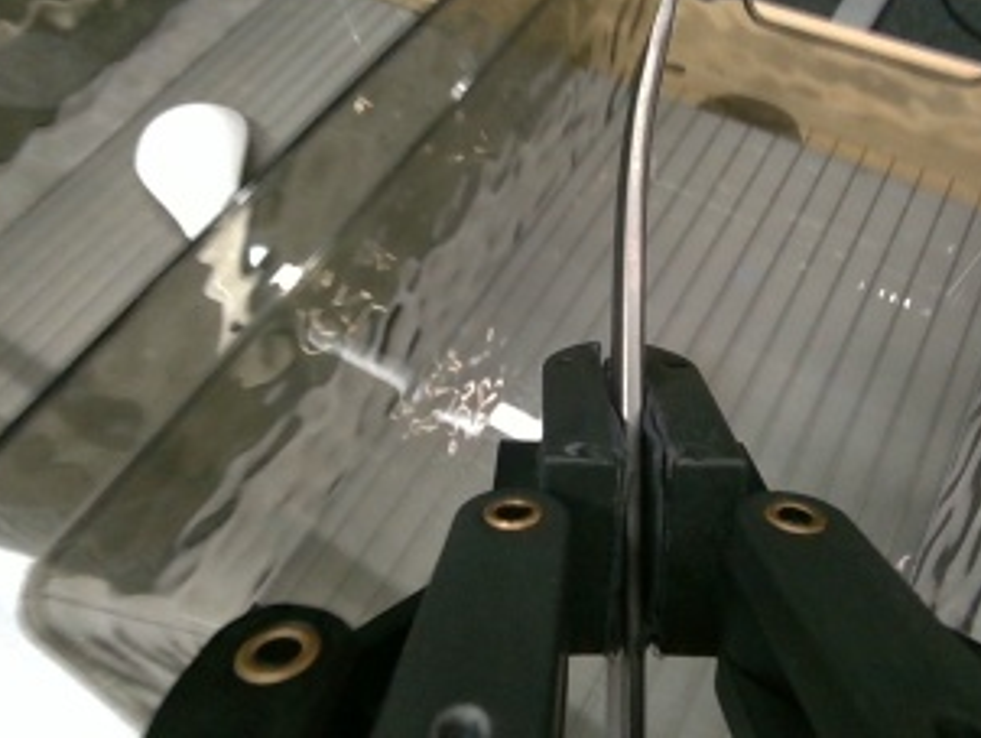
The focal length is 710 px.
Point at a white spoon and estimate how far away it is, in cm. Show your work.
Pixel: (190, 144)
Edges: (156, 196), (236, 115)
Span in pixels = √((236 - 156)² + (196 - 115)²) = 114 px
Physical span ≈ 4.2 cm
Depth = focal length · physical span / span in pixels = 710 · 4.2 / 114 = 26.2 cm
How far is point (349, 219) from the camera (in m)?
0.166
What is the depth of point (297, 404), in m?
0.173
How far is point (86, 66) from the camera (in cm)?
28.3
